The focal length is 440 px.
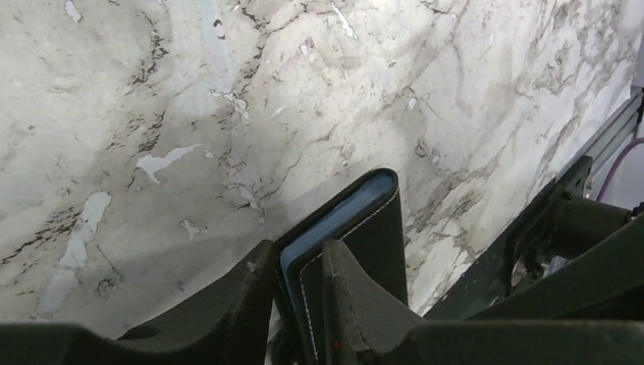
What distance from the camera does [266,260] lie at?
0.12m

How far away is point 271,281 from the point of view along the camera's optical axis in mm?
134

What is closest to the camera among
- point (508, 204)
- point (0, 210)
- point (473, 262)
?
point (0, 210)

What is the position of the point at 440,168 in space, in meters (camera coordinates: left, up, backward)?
(-0.069, 0.008, -0.256)

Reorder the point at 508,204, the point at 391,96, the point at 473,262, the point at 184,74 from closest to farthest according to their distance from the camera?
1. the point at 184,74
2. the point at 391,96
3. the point at 473,262
4. the point at 508,204

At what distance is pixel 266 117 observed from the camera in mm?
154

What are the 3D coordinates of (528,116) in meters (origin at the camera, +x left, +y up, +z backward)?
(-0.156, 0.050, -0.334)

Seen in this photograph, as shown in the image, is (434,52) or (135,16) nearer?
(135,16)

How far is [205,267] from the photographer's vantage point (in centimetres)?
15.2

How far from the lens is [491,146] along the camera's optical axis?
0.987 ft

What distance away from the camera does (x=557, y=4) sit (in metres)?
0.32

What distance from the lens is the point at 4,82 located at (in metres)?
0.10

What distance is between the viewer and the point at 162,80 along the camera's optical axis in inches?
4.90

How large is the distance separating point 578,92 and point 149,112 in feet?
1.35

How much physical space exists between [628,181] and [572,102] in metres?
0.36

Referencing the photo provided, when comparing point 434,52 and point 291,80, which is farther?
point 434,52

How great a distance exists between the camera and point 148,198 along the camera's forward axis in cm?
13.0

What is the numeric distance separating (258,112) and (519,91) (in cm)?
22.9

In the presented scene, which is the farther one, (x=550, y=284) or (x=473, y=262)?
(x=473, y=262)

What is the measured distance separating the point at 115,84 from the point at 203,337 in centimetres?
7.7

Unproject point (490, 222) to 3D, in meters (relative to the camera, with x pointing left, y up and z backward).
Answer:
(-0.129, -0.031, -0.338)

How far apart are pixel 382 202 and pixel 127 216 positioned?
10.2 centimetres
